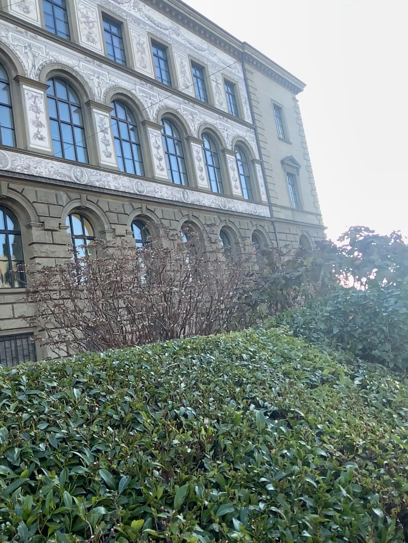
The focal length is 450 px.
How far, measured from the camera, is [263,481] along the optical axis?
5.06 ft

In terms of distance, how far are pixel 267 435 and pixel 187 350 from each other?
39.5 inches

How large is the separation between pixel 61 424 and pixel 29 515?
1.32 feet

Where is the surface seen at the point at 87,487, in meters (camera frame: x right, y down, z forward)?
(-0.35, 0.66, 1.35)

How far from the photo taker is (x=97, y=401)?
1849 millimetres

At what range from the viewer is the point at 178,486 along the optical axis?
1.43 metres

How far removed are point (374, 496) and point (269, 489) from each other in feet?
1.37

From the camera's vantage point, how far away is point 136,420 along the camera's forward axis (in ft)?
5.79

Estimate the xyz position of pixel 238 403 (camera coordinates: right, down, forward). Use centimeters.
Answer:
(16, 64, 209)

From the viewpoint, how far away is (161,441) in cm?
166

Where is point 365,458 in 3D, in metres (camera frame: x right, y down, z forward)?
(0.68, 0.81, 1.89)

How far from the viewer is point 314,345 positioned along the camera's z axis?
11.1 ft

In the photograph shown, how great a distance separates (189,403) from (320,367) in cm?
123

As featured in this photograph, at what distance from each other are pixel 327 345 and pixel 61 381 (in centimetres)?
219

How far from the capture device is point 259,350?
294 cm

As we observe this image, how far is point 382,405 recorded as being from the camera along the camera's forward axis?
2.54 m

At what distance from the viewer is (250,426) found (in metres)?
1.90
